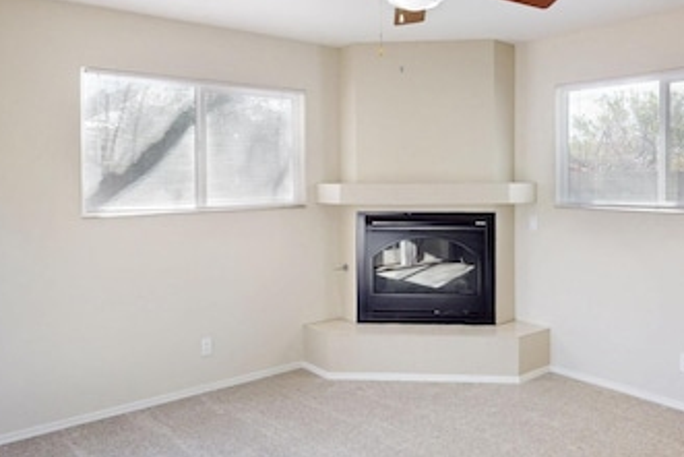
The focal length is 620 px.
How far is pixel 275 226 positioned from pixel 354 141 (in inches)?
35.4

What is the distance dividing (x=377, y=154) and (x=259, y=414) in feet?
6.76

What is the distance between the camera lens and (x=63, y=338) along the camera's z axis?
3655 millimetres

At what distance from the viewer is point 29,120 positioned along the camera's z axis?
3.43m

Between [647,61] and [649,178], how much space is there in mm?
771

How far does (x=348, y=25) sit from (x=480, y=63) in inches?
44.7

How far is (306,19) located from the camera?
393 cm

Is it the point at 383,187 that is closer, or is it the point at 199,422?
the point at 199,422

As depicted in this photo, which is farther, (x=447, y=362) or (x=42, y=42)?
(x=447, y=362)

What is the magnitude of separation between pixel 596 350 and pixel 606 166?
50.7 inches

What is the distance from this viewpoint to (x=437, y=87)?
4.69 m

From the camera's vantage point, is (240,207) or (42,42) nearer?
(42,42)

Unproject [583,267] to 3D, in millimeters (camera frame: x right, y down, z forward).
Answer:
(1720, 265, 4501)

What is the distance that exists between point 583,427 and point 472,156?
1.99m

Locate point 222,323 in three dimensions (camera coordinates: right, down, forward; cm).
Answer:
(-83, 64, 435)

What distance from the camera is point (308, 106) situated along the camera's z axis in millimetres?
4690

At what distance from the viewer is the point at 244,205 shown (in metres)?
4.43

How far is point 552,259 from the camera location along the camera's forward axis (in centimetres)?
469

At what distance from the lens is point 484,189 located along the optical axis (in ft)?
14.8

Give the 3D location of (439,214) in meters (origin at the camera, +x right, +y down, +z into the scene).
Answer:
(0.73, -0.12, 4.70)

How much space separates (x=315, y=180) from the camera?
4780 millimetres
